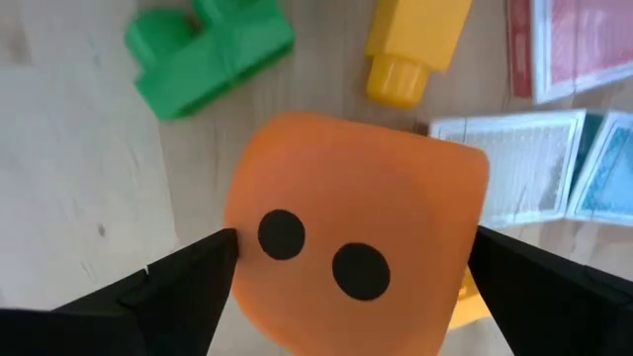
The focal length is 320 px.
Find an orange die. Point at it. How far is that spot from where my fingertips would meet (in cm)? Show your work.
Where the fingertips would meet: pixel (348, 237), depth ≈ 11.0 cm
Orange die: pixel (361, 232), depth ≈ 9.2 cm
Ahead = object depth − fingertip depth = 9.2 − 11.0 = -1.8 cm
Right of the fingertips ≈ 0.2 cm
Down from the fingertips ≈ -0.4 cm
Distance = √(ahead² + right² + down²) = √((-1.8)² + 0.2² + (-0.4)²) = 1.9 cm
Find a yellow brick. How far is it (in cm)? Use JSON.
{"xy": [415, 44], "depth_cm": 13.0}
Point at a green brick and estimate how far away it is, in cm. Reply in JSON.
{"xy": [210, 54], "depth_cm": 11.7}
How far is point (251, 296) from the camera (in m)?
0.103
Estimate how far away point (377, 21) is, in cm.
14.5
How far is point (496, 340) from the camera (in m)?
0.240
